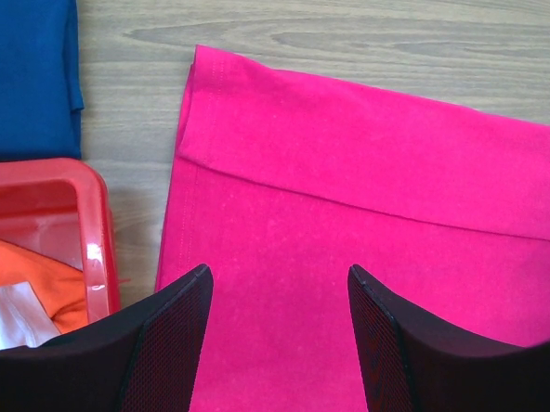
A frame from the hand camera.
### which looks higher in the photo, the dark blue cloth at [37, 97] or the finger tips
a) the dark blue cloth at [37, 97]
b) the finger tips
a

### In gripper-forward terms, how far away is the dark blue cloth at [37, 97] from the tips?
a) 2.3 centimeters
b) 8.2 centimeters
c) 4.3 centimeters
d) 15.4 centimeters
d

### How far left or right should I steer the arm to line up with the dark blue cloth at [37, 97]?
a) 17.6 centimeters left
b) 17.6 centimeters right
a

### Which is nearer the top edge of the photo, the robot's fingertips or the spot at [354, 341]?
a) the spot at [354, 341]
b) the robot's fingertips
b

